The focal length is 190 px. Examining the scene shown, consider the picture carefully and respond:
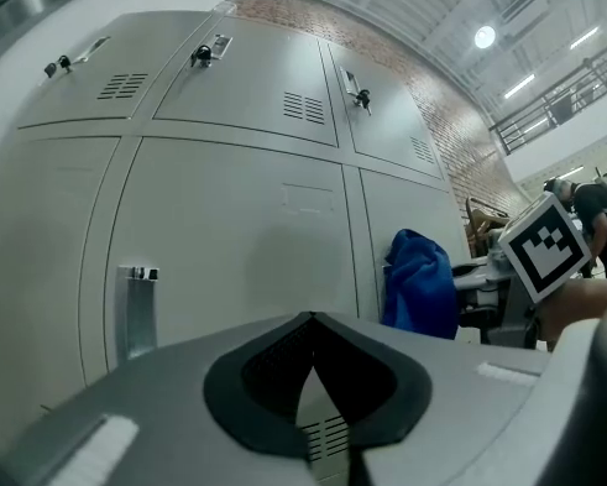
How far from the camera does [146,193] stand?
15.7 centimetres

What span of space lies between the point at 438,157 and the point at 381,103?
0.200 m

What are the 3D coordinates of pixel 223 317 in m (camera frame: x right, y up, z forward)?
(-0.074, -0.069, 0.162)

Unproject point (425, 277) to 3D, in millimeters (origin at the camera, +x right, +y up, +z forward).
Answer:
(130, -39, 177)

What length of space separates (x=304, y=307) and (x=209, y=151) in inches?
7.99

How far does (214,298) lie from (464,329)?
1.353 feet

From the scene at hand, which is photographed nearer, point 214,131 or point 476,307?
point 476,307

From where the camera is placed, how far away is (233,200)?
187 mm

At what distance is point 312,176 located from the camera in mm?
227

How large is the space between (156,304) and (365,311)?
0.711ft

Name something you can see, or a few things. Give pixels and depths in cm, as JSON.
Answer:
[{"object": "cloth", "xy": [418, 280], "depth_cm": 18.0}]

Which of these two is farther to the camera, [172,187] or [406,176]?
[406,176]

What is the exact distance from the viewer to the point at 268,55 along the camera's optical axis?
261mm

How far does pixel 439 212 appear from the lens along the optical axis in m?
0.312

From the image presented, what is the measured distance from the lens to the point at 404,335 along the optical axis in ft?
0.251

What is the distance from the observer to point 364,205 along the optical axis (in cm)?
24.5

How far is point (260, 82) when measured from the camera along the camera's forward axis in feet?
0.777

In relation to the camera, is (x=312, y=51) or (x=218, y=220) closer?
(x=218, y=220)
